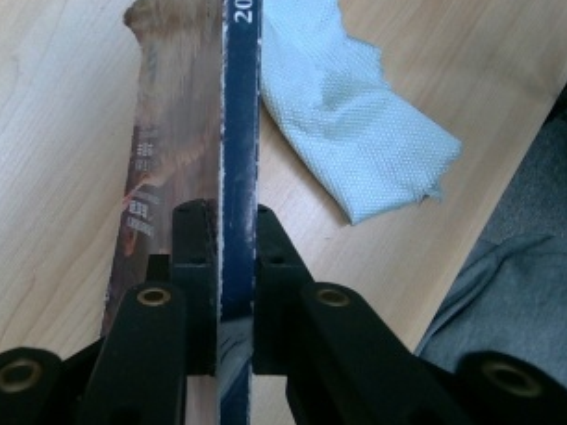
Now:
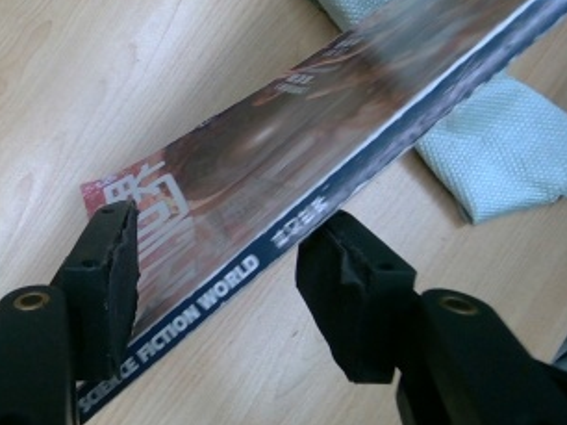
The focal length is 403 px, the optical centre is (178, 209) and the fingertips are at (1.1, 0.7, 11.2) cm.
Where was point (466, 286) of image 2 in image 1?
[348, 281]
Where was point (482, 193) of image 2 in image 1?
[358, 197]
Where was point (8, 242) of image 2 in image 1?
out of view
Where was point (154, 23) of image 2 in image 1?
[37, 33]
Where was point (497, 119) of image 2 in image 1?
[370, 126]
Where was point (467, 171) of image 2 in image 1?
[344, 176]
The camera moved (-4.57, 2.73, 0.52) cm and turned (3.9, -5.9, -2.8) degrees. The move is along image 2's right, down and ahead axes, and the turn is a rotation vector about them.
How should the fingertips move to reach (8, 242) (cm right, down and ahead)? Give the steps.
Same point in image 1: out of view, so can't triangulate
Depth by eye ≈ 27.0 cm
Right of the camera = (x - centre x) * depth / focal length = (8 - 178) * 27.0 / 403 = -11.4 cm
Down from the camera = (y - centre y) * depth / focal length = (242 - 209) * 27.0 / 403 = 2.2 cm
From the fingertips = (right, down, depth) - fingertips = (-11.4, 2.2, 27.0) - (1.1, 0.7, 11.2) = (-12.5, 1.5, 15.8) cm
Between the fingers? no
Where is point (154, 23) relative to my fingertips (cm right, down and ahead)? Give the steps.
Same point in image 1: (37, 33)
Lens distortion: small
Corrected for the turn = (37, 33) rotated by (-3.9, 5.9, 2.8) degrees = (93, 64)
Shift in x = 93 - 154 = -61 px
Pixels from centre = 93 - 178 = -85 px
Depth = (focal length * move right - pixels from centre * move ahead) / shift = (403 * (-4.57) - (-85) * 0.52) / (-61) = (-1841.71 - (-44.2)) / (-61) = -1797.51 / (-61) = 29.5 cm
Right of the camera = (x - centre x) * depth / focal length = (154 - 178) * 29.5 / 403 = -1.8 cm
Down from the camera = (y - centre y) * depth / focal length = (23 - 209) * 29.5 / 403 = -13.6 cm
From the fingertips = (right, down, depth) - fingertips = (-1.8, -13.6, 29.5) - (1.1, 0.7, 11.2) = (-2.9, -14.3, 18.3) cm
Between the fingers? no
